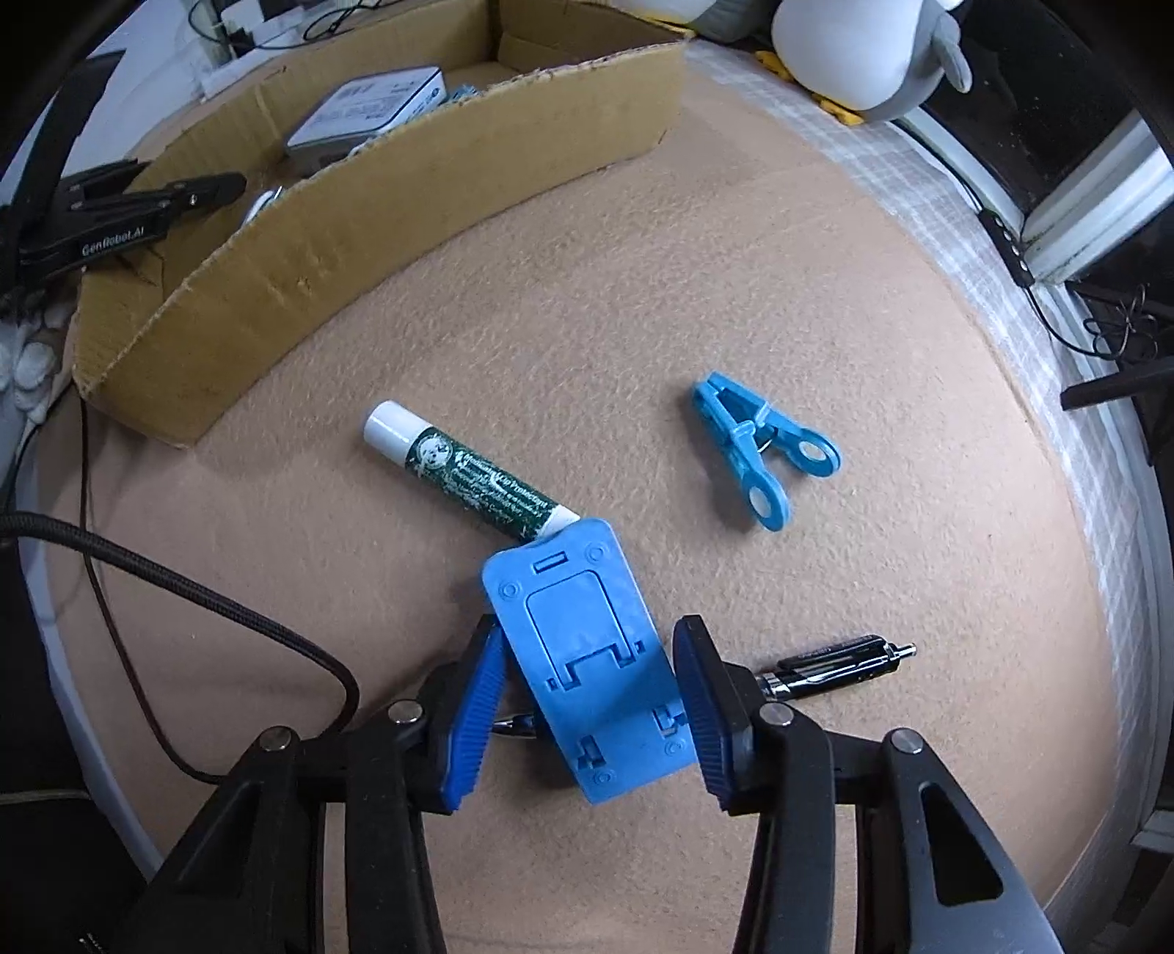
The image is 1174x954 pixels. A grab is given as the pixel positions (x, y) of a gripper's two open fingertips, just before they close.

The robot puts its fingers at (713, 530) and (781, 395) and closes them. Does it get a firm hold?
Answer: Yes

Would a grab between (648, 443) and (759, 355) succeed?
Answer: Yes

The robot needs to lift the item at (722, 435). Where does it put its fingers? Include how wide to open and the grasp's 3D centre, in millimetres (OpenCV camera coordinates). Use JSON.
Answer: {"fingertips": [[700, 489], [808, 409]], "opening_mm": 52, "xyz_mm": [55, -20, 138]}

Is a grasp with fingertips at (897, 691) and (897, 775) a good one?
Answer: No

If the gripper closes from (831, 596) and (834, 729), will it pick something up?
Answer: Yes

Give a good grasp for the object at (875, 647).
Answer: [[823, 613], [832, 718]]

